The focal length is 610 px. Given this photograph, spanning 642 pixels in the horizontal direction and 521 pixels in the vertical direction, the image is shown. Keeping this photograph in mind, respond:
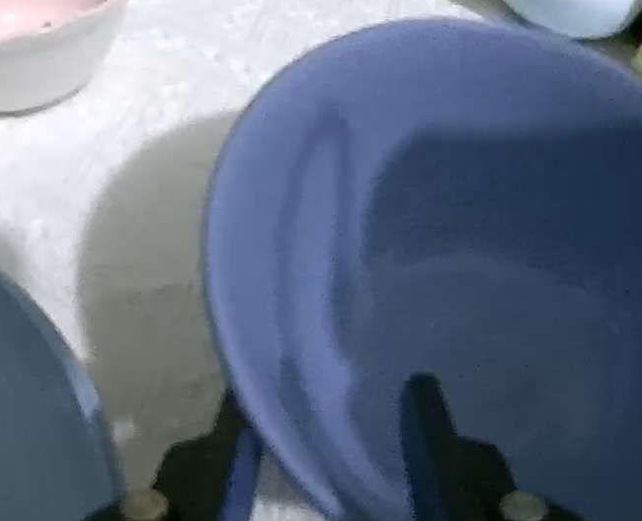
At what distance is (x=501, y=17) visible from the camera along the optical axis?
38.3cm

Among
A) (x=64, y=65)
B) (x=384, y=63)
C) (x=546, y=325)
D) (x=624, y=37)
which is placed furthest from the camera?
(x=624, y=37)

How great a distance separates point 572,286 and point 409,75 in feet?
0.31

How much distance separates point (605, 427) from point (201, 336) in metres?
0.14

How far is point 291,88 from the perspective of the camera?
0.15 metres

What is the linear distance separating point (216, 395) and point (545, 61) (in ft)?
0.50

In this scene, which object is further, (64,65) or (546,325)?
(64,65)

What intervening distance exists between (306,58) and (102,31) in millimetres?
130

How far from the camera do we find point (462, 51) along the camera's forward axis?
0.18 m

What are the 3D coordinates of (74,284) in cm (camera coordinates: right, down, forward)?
(-8.9, 0.9, 20.6)

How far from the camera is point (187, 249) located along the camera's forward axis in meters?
0.23

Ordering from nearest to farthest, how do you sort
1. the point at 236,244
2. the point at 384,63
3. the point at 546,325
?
the point at 236,244
the point at 384,63
the point at 546,325

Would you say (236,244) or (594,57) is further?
(594,57)

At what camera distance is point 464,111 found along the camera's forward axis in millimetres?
192

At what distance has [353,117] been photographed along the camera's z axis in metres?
0.17

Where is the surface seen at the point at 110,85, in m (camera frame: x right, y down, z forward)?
(-0.105, -0.086, 0.280)

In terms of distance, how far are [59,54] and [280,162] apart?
138 millimetres

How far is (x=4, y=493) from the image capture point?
0.15 metres

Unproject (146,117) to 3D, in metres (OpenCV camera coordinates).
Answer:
(-0.081, -0.066, 0.268)

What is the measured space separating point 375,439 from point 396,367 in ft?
0.09

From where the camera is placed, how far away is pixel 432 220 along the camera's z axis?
0.668 ft

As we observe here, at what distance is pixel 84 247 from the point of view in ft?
0.71

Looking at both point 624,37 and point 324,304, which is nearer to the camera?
point 324,304
